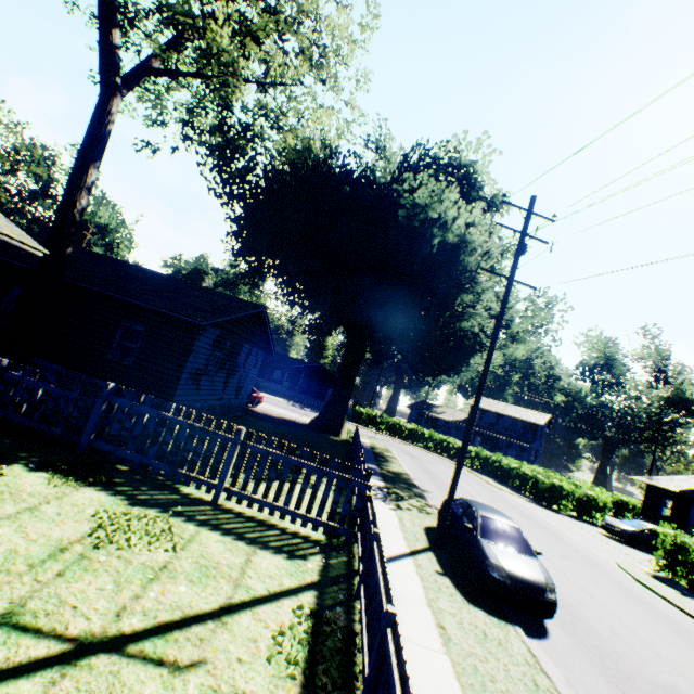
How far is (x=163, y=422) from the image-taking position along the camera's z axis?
9.16 m

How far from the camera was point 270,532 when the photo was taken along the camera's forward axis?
26.7ft

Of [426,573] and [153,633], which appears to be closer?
[153,633]

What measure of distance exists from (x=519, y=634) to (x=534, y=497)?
1031 inches

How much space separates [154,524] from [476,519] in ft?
26.9

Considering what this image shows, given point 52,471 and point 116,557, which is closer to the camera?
point 116,557

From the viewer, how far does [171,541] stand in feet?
21.4

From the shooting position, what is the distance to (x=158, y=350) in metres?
13.9

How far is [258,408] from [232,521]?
22.1 meters

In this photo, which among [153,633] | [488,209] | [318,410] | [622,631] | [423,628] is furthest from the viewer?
[318,410]

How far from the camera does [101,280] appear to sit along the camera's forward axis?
13953 mm

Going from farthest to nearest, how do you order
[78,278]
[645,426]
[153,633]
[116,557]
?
[645,426] → [78,278] → [116,557] → [153,633]

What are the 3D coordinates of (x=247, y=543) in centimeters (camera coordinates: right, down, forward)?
(-210, 416, 734)

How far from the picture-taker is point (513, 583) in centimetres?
798

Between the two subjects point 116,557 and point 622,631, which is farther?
point 622,631

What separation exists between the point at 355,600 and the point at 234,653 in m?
2.74

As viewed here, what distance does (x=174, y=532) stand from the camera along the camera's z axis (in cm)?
675

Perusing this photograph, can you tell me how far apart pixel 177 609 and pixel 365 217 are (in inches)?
842

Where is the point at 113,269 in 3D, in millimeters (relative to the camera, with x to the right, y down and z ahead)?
(-11217, -3722, 16656)

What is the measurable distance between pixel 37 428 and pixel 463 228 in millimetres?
23765

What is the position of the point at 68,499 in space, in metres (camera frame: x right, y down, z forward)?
(-5.45, 2.98, 6.80)

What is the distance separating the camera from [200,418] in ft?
30.0

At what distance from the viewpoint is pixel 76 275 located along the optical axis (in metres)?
13.4
